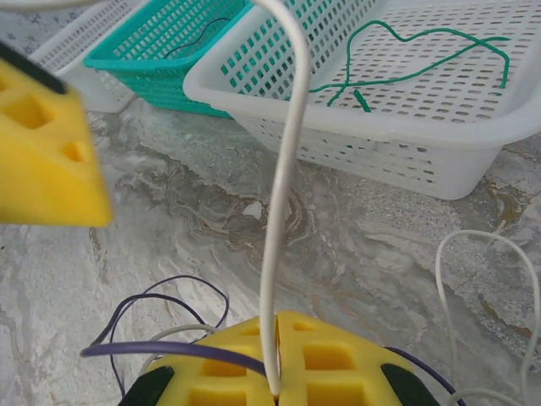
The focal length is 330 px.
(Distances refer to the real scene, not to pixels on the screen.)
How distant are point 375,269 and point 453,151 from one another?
0.098m

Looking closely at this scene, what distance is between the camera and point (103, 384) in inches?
10.13

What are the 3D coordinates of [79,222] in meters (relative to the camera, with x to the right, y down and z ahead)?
(-0.054, 0.005, 0.091)

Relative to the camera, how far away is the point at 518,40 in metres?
0.302

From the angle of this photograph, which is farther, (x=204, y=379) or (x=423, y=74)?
(x=423, y=74)

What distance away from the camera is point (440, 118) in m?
0.282

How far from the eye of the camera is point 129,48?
0.483 metres

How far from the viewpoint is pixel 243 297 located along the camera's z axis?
25.8 cm

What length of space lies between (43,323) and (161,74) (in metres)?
0.286

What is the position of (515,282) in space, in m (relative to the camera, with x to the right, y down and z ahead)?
(0.145, 0.047, 0.195)

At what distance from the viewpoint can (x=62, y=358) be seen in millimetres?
288

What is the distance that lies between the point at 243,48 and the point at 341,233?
19.9cm

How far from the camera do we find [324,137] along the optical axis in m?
0.231

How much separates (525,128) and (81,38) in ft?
2.563

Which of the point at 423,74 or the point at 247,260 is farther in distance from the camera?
the point at 423,74

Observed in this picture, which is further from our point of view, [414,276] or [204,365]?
[414,276]

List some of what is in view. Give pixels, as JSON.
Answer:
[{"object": "purple cable", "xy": [169, 348]}, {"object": "white cable", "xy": [283, 169]}, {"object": "green cable", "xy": [406, 73]}]

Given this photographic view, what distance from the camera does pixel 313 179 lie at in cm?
30.4
